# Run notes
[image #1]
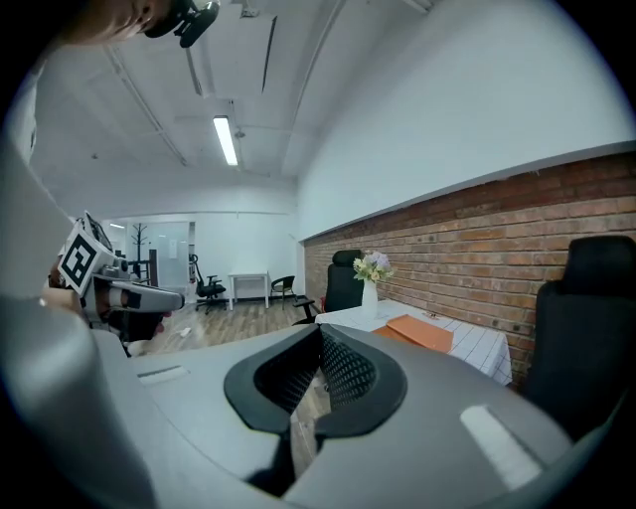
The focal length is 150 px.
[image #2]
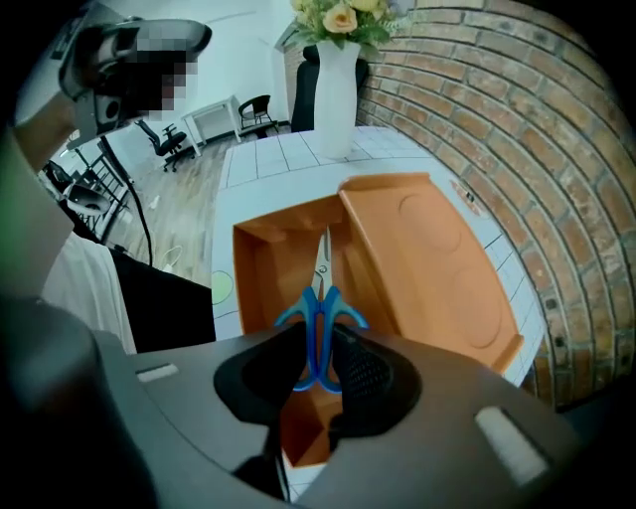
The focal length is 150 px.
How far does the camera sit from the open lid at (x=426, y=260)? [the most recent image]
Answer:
Its depth is about 12 cm.
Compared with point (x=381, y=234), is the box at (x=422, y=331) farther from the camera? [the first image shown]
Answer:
no
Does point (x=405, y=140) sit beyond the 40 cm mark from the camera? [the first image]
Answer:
yes
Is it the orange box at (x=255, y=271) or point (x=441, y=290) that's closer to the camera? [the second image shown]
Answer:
Point (x=441, y=290), it seems.
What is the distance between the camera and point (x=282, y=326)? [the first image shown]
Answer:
Close to 213 cm.
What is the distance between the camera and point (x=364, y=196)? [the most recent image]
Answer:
16 cm, roughly.
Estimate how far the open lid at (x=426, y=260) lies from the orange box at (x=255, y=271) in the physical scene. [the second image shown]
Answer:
Straight line: 19 cm.
